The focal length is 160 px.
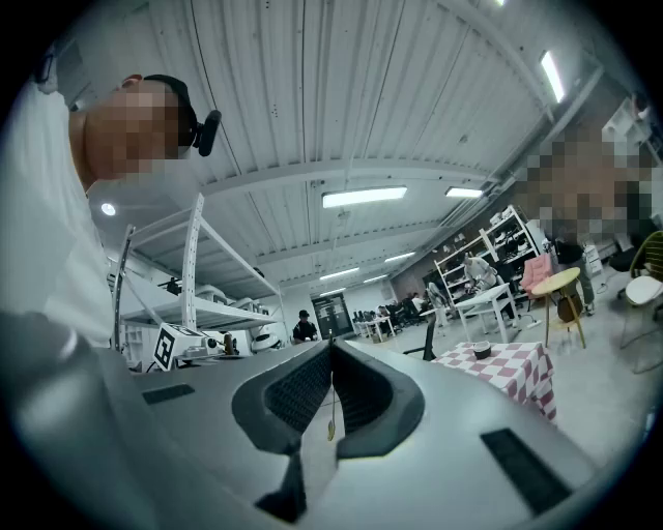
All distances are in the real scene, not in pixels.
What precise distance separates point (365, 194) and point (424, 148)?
45.61 inches

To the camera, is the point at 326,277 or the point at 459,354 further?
the point at 326,277

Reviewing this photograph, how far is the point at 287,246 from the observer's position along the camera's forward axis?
3168 mm

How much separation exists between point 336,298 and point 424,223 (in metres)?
3.722

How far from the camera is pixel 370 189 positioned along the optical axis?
180.5 cm

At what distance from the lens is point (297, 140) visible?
1327 millimetres

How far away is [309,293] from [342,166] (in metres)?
3.952

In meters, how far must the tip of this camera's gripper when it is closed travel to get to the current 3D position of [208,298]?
1.176

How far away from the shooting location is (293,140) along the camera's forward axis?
1.313m

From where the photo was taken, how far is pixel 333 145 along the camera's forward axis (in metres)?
1.480

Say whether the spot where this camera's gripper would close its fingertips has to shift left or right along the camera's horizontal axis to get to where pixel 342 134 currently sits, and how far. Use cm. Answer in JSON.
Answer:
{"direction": "right", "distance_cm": 11.0}

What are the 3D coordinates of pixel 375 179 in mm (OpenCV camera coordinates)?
(640, -1245, 2128)

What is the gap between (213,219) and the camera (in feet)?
6.081

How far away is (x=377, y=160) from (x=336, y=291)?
388.6cm

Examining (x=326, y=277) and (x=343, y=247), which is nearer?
(x=343, y=247)

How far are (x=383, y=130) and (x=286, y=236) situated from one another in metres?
2.265

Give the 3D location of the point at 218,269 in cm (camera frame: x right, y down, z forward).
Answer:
(-92.4, 5.6, 109.3)

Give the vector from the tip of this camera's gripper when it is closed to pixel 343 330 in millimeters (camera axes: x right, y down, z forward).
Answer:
(376, 2287, 4986)

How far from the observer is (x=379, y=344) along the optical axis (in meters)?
4.701

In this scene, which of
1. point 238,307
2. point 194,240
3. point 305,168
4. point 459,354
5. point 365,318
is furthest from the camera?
point 365,318

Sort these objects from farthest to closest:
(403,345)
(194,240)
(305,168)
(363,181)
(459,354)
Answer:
1. (403,345)
2. (363,181)
3. (305,168)
4. (459,354)
5. (194,240)

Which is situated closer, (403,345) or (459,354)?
(459,354)

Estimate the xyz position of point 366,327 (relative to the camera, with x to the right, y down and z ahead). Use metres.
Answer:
(1.222, 2.371, 5.375)

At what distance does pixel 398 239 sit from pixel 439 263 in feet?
5.572

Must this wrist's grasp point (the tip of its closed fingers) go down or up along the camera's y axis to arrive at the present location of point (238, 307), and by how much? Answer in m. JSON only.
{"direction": "down", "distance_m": 0.398}

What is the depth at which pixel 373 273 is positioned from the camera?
5.171m

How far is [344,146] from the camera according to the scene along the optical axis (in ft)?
4.993
